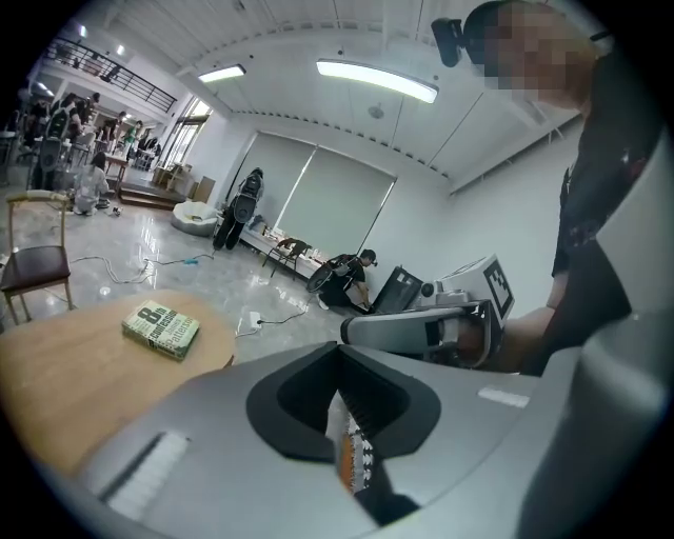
Q: How far does the point at [228, 245] lie from the point of view of this shot?
A: The point at [228, 245] sits about 7.7 feet away.
Q: How far does the point at [466, 248] lie from the point of view of this shot?
A: The point at [466, 248] sits about 5.4 feet away.
Q: How far does the point at [358, 240] lie from the point of view of this shot?
A: The point at [358, 240] sits about 9.5 feet away.
